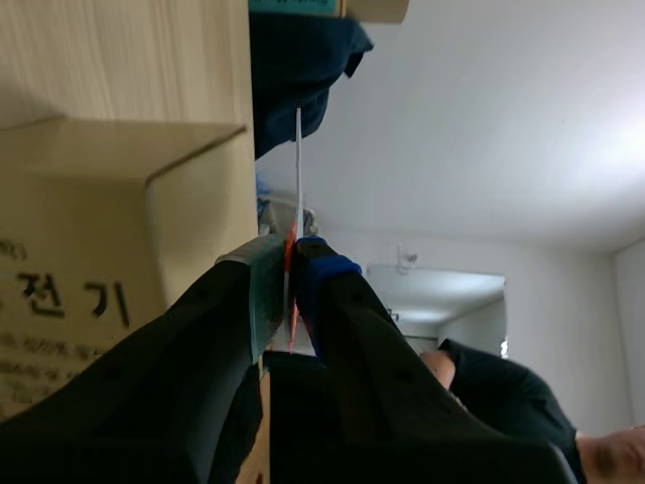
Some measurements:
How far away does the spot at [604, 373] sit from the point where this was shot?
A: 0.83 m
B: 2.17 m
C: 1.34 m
B

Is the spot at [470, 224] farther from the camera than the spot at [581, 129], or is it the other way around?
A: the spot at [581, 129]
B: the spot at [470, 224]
B

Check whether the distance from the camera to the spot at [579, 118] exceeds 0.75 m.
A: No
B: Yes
B

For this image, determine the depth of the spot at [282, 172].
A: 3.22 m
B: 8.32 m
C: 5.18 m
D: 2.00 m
D

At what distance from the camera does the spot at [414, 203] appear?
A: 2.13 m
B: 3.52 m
A

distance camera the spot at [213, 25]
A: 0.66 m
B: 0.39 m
B

